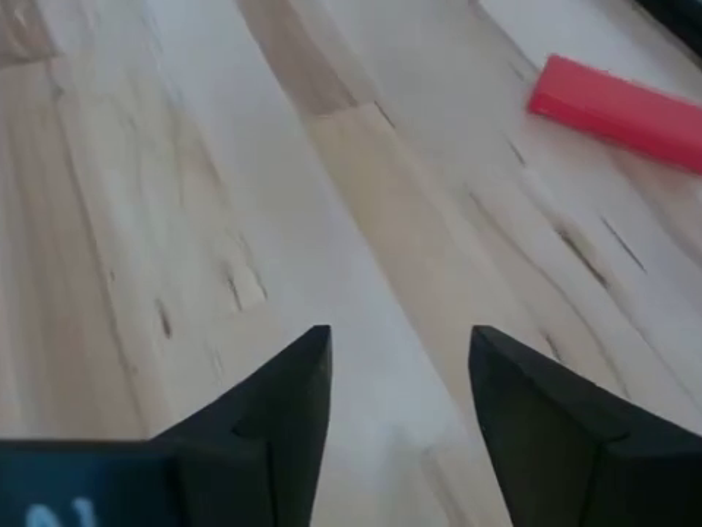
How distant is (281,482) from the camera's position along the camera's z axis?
0.221 ft

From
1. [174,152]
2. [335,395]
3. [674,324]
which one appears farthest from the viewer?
[174,152]

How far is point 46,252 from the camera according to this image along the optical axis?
18.1cm

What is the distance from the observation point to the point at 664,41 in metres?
0.266

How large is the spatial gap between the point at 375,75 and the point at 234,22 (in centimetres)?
8.2

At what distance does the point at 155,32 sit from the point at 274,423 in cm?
24.6

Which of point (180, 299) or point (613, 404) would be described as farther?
point (180, 299)

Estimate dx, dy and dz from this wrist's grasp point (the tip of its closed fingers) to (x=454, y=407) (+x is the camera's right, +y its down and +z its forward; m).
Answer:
(0.023, 0.030, 0.052)

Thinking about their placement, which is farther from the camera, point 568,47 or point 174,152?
point 568,47

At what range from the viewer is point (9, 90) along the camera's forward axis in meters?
0.219

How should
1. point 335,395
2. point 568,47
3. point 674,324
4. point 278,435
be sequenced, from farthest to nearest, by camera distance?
point 568,47
point 674,324
point 335,395
point 278,435

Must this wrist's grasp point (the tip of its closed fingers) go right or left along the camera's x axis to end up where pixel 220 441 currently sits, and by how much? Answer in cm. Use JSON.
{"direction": "left", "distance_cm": 2.8}

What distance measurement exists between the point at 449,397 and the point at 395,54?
0.177 metres

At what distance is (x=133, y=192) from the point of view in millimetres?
196

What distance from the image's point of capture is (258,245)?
18.7cm

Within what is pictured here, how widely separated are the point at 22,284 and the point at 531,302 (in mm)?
191

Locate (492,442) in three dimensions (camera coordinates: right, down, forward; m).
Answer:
(0.028, 0.036, 0.093)

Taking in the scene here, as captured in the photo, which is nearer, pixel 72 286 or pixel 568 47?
pixel 72 286

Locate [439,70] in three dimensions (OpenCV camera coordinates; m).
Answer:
(0.046, -0.099, 0.243)

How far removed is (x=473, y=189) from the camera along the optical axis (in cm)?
20.7

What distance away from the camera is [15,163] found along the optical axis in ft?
0.655

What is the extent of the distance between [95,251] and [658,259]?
0.228 metres

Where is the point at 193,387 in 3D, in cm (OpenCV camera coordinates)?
(-5.3, 4.2, 16.0)

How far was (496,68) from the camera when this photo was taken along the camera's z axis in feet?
0.810

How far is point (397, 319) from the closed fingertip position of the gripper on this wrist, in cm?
6.7

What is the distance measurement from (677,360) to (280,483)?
171 mm

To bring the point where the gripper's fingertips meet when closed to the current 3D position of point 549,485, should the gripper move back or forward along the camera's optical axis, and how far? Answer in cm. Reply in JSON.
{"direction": "back", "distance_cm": 3.7}
